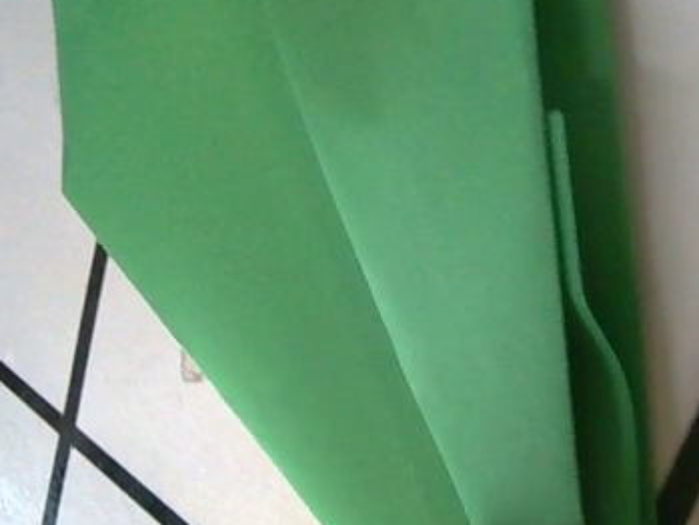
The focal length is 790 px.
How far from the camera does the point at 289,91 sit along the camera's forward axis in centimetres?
10.7

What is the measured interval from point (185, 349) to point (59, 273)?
0.04m

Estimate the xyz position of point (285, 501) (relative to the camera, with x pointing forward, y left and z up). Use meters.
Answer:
(0.115, 0.009, -0.035)

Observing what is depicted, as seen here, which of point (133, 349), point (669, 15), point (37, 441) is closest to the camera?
point (669, 15)

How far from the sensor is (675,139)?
7.7 centimetres

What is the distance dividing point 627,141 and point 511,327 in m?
0.02

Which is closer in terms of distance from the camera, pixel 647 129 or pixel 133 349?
pixel 647 129

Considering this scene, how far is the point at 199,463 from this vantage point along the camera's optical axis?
12.7cm

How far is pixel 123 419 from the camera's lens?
0.455 ft

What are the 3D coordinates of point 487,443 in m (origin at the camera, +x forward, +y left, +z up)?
(0.089, -0.016, -0.021)

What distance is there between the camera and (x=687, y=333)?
3.02 inches

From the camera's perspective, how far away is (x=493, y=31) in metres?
0.08

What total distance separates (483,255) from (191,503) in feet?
0.23

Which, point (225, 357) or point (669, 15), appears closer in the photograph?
point (669, 15)

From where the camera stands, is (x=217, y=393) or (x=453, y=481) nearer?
(x=453, y=481)

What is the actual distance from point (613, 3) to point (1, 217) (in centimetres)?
12.3

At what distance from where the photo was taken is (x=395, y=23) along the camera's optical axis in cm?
9.2

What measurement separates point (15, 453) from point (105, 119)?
0.07 metres

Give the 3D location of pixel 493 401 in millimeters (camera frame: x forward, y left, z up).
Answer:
(88, -16, -16)

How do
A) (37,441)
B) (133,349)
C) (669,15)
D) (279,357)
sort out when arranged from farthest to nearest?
(37,441) → (133,349) → (279,357) → (669,15)

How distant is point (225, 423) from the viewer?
0.12 m

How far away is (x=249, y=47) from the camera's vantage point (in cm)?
11.1

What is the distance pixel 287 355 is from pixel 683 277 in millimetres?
56
